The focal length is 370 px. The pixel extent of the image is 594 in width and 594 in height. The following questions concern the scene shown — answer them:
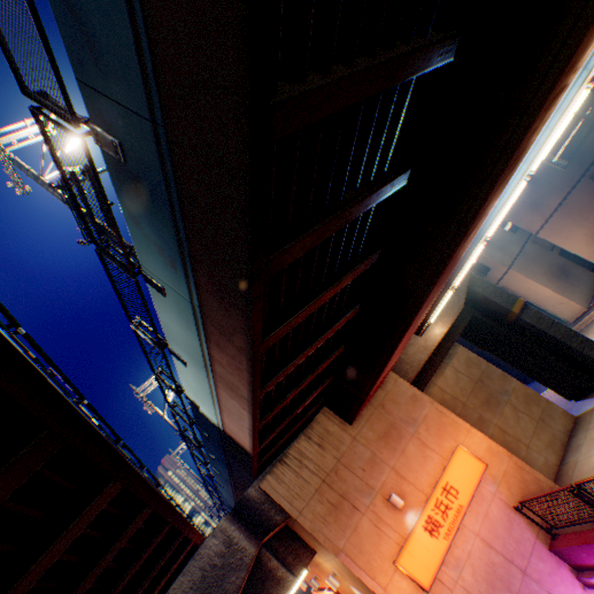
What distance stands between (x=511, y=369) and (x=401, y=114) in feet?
115

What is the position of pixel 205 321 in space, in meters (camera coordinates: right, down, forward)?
(-1.52, 0.42, 6.01)

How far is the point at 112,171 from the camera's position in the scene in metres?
4.88

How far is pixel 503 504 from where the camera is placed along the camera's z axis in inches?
452

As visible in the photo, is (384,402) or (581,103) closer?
(384,402)

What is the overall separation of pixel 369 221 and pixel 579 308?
27.7 m

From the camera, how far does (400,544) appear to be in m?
10.5

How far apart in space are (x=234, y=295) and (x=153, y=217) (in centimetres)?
150

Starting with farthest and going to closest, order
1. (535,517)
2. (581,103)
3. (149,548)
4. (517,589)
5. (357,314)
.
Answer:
(581,103) > (535,517) > (517,589) > (357,314) > (149,548)

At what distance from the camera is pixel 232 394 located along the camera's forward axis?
7.48 meters

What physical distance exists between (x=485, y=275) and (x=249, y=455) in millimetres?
26774

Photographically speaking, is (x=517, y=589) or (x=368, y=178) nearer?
(x=368, y=178)

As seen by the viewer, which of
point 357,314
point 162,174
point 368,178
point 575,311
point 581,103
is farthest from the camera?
point 575,311

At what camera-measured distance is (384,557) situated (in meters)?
10.2

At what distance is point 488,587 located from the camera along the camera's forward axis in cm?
1002

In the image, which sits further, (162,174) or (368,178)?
(368,178)

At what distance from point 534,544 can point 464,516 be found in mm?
2132

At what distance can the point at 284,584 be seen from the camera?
1097 cm

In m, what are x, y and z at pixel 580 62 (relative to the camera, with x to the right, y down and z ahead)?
(3.86, -3.17, 5.35)

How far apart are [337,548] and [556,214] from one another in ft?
81.5

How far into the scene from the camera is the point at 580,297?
27325 mm

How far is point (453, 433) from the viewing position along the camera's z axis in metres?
12.9

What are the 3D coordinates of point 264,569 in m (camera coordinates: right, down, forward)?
(-1.05, 8.75, 11.16)
